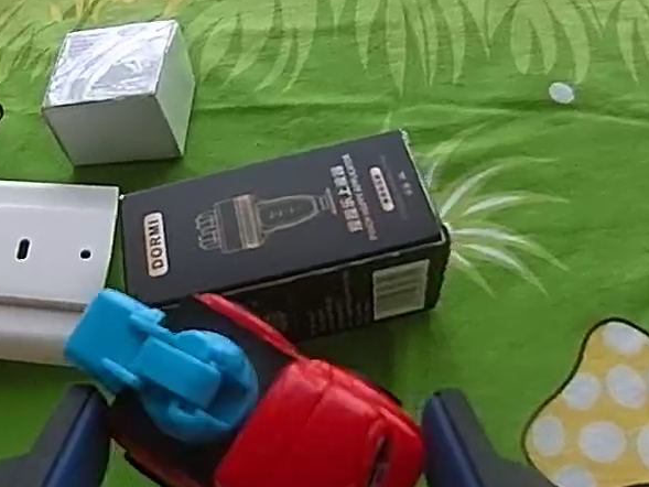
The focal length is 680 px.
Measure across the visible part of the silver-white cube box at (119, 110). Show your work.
True size ≈ 5.0 cm
Endpoints: (112, 27), (124, 162)
Apparent size = √((124 - 112)² + (162 - 27)²) = 136 px
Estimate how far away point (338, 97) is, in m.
0.251
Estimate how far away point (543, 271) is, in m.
0.198
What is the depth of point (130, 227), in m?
0.181
